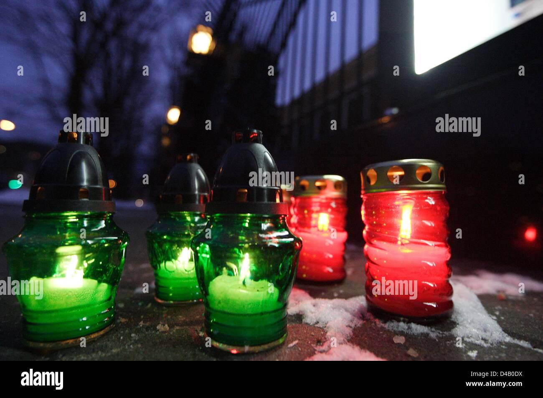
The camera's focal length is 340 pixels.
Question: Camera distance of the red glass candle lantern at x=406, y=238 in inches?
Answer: ~12.1 in

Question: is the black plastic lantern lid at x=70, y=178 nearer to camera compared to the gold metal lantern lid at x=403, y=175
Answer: yes

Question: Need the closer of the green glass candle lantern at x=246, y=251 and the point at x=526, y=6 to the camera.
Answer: the green glass candle lantern at x=246, y=251

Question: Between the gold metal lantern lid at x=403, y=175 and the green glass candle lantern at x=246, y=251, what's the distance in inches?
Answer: ~6.0 in

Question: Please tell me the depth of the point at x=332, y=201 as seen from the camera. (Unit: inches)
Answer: ~17.2 in

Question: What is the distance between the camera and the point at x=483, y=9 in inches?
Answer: ~16.2 in

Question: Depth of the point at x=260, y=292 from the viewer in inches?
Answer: ~9.6 in

